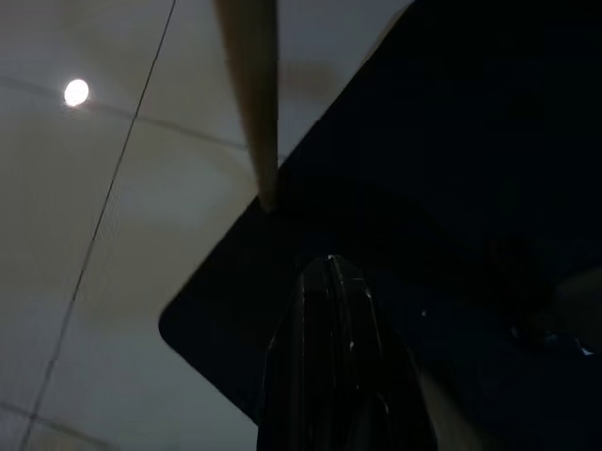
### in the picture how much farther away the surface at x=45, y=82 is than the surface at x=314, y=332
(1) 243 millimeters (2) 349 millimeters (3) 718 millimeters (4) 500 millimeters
(3) 718 millimeters

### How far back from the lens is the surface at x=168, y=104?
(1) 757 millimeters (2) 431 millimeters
(1) 757 millimeters

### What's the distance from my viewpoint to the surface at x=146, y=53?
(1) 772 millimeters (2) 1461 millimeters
(1) 772 millimeters

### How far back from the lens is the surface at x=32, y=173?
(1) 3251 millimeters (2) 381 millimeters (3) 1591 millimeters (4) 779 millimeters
(4) 779 millimeters

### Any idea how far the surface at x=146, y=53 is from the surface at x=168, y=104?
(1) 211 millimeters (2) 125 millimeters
(2) 125 millimeters

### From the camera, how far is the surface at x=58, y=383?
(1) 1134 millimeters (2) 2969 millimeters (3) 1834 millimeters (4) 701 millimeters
(4) 701 millimeters

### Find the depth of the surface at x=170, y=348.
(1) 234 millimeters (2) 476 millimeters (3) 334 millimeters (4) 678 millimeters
(4) 678 millimeters

